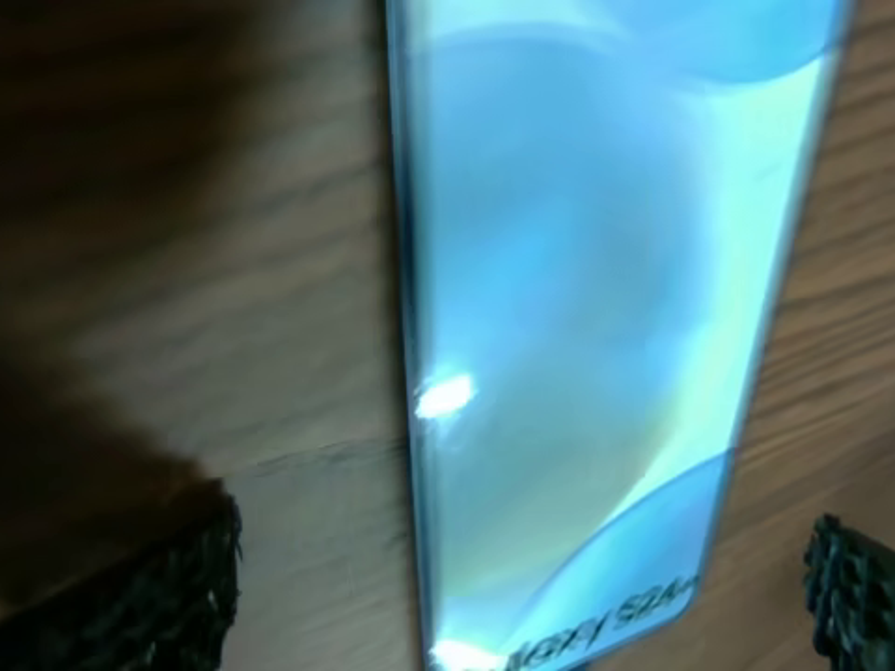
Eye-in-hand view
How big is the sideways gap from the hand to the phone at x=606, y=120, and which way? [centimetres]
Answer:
Right 1.2 cm
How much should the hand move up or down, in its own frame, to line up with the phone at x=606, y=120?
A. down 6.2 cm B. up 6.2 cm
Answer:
B
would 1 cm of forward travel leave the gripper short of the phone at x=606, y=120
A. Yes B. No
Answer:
A
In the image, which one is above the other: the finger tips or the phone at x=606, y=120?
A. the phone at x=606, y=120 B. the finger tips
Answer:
A
